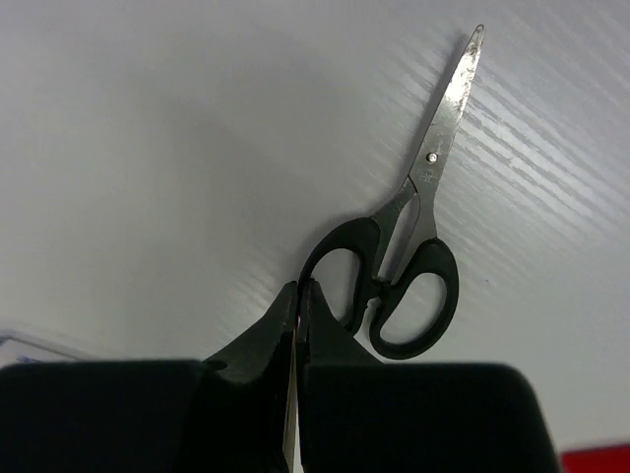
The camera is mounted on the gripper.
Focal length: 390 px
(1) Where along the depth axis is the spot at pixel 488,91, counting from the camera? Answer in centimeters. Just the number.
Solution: 12.3
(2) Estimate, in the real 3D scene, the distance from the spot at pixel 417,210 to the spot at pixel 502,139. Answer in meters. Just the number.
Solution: 0.036
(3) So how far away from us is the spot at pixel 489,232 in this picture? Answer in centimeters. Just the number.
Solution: 13.7
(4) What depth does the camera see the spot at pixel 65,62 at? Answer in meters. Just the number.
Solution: 0.131
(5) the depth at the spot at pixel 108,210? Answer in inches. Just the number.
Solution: 5.8
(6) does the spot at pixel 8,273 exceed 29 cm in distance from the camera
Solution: No
